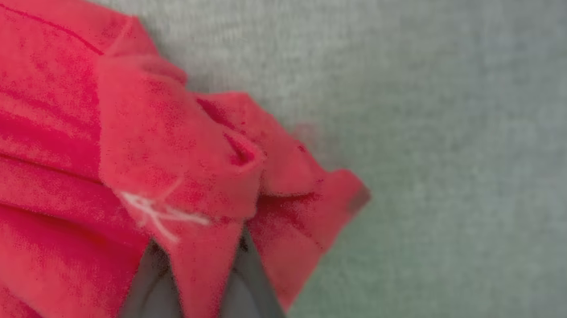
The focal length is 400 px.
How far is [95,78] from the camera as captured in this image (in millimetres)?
98

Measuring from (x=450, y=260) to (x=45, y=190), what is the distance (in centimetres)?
10.8

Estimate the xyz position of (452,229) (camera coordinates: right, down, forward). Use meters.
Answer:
(0.043, 0.018, 0.112)

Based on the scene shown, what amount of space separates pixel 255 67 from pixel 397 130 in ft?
0.132

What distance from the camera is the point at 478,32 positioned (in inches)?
4.33

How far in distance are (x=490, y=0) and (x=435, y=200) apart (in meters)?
0.052

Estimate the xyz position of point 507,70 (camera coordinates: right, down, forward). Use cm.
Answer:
(5.4, -2.2, 11.1)

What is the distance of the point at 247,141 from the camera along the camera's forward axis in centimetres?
9.3

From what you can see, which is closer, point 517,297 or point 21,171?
point 21,171

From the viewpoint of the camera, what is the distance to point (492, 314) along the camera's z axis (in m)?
0.114

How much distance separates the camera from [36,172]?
0.312 ft

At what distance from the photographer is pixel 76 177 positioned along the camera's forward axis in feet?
0.320

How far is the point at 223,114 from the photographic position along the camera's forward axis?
100 millimetres

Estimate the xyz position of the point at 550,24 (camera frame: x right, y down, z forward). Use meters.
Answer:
(0.065, -0.033, 0.111)

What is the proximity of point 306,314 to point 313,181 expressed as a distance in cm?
3.8

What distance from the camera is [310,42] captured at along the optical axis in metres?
0.108

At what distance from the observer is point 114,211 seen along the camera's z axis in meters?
0.097

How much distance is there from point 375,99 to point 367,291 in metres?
0.051

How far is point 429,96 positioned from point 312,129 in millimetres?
30
